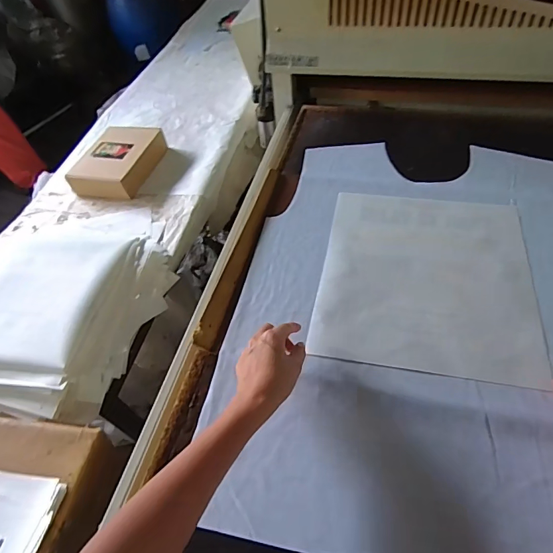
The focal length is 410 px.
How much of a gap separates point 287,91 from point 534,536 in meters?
0.990

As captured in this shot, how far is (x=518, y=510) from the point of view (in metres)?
0.432

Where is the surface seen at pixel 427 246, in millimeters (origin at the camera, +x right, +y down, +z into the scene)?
(252, -50, 678)

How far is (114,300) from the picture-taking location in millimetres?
861

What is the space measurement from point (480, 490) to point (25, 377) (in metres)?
0.757

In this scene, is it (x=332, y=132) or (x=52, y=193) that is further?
(x=52, y=193)

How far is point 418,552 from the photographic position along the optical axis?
0.427 metres

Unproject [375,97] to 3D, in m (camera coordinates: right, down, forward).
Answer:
(0.252, -0.455, 1.031)

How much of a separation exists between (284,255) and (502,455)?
40.8 cm

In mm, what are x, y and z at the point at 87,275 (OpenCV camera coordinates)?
(-403, -2, 862)

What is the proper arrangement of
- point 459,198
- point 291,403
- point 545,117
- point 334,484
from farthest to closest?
point 545,117, point 459,198, point 291,403, point 334,484

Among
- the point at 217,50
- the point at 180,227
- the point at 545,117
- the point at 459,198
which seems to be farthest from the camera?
the point at 217,50

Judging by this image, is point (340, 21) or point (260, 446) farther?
point (340, 21)

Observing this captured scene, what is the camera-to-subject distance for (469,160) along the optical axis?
815mm

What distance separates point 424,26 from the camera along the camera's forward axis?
2.787 ft

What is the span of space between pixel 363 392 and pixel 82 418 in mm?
557

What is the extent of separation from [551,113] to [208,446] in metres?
0.992

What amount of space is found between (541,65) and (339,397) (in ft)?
2.758

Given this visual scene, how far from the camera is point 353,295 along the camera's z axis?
60.7 centimetres

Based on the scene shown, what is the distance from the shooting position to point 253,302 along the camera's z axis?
0.624 meters

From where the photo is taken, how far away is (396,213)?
73.7 cm

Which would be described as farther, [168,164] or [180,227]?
[168,164]

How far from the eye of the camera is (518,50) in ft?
2.757
